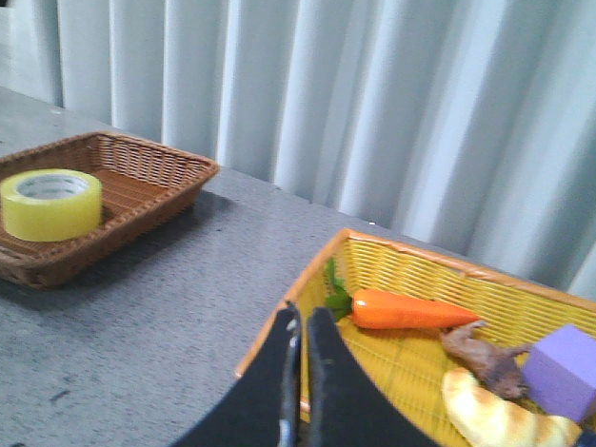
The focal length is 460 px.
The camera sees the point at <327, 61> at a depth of 28.5 inches.
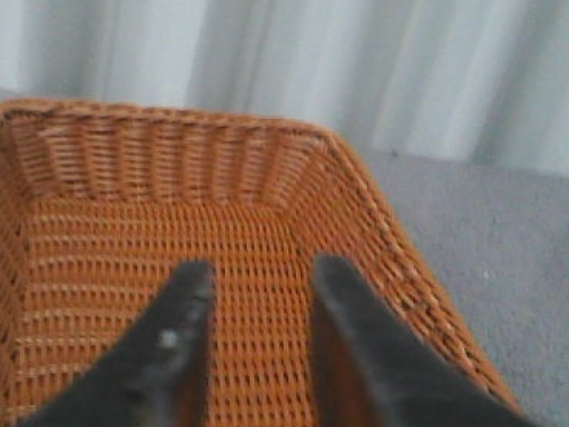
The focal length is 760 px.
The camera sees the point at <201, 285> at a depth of 3.9 inches.
